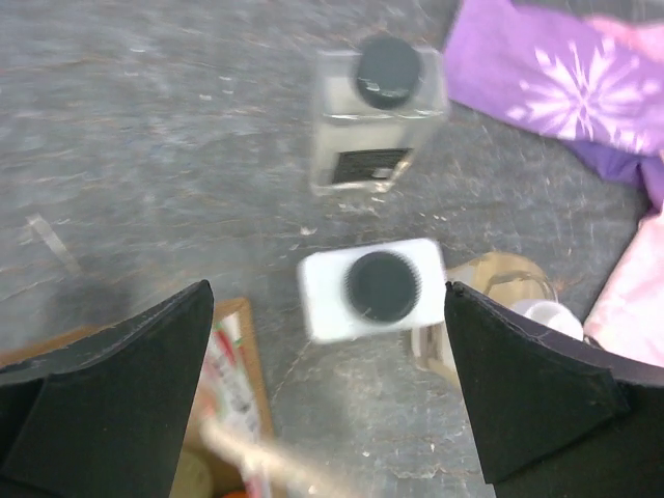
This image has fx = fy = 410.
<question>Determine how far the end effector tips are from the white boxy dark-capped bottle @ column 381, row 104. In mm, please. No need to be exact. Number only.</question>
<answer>116</answer>
